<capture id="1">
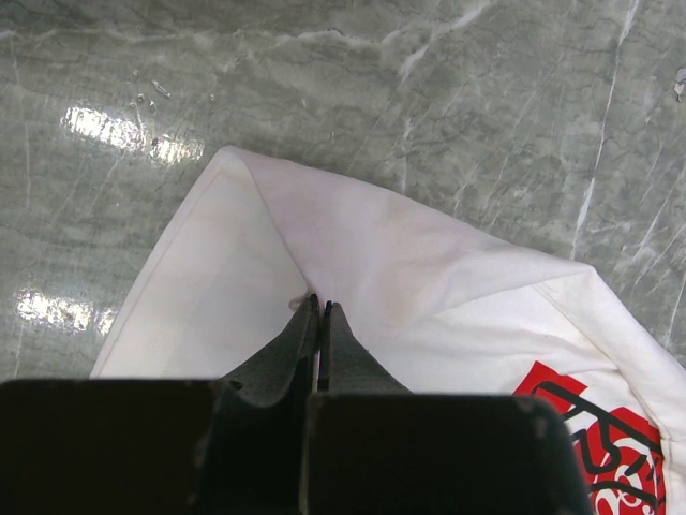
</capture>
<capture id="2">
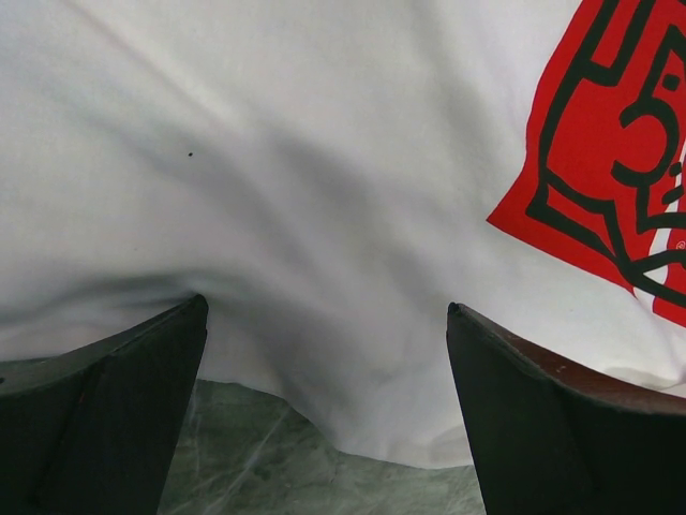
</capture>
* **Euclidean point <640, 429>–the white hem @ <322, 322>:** 0.125m
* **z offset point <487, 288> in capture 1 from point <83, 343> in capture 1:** 0.042m
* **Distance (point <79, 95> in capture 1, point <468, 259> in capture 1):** 0.199m
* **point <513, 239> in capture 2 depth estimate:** 0.184m
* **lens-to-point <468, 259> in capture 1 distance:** 0.228m
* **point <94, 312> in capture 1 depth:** 0.192m
